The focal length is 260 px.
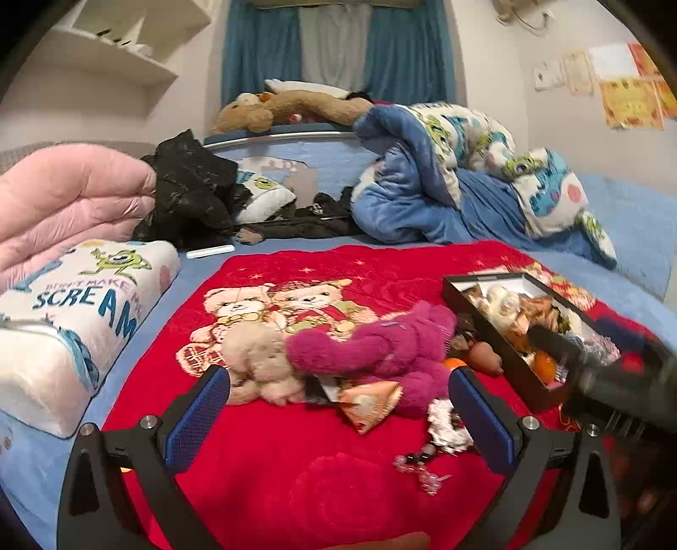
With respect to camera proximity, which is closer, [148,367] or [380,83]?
[148,367]

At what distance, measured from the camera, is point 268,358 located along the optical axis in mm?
227

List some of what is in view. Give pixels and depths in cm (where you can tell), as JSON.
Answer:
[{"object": "folded pink duvet", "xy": [64, 199]}, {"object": "red blanket", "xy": [296, 478], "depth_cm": 16.0}, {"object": "beige plush toy", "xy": [262, 364], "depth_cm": 22.3}, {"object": "rumpled blue quilt", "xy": [427, 186], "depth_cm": 84.3}, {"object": "blue bed", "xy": [626, 237]}, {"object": "magenta plush toy", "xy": [381, 351], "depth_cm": 23.4}]

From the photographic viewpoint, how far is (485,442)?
0.07 m

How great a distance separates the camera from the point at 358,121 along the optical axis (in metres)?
0.89

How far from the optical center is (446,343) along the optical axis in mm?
260

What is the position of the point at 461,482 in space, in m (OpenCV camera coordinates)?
(0.099, 0.155, 0.149)

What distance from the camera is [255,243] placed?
2.974 feet

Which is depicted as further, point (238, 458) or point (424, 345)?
point (424, 345)

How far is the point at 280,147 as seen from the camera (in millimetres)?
1166

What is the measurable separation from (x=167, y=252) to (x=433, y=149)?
87.9cm

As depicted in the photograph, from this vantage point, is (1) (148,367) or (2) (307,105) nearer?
(1) (148,367)

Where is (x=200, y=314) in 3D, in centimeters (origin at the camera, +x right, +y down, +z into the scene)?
(-23.7, 4.1, 39.8)

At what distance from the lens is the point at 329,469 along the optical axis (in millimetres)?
170

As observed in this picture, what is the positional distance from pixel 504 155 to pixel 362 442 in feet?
4.20

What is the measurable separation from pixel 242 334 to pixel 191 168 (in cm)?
91.5

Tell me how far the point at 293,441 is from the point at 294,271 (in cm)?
43.6

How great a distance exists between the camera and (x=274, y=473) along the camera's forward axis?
6.39 inches
